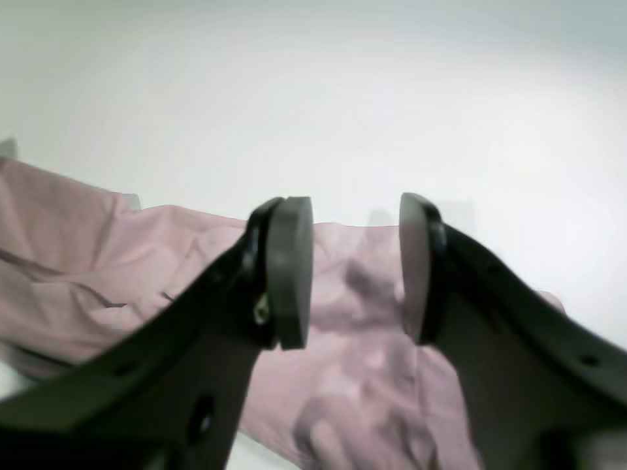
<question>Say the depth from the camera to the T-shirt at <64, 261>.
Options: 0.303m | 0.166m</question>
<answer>0.303m</answer>
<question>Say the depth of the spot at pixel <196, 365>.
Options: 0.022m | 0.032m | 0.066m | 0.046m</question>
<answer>0.066m</answer>
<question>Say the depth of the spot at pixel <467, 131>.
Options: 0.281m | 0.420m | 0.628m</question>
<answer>0.281m</answer>
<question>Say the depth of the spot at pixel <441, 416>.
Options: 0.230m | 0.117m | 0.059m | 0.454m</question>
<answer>0.230m</answer>
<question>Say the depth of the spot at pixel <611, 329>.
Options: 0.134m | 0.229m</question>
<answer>0.229m</answer>
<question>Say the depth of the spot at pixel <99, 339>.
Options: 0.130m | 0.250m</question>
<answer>0.250m</answer>
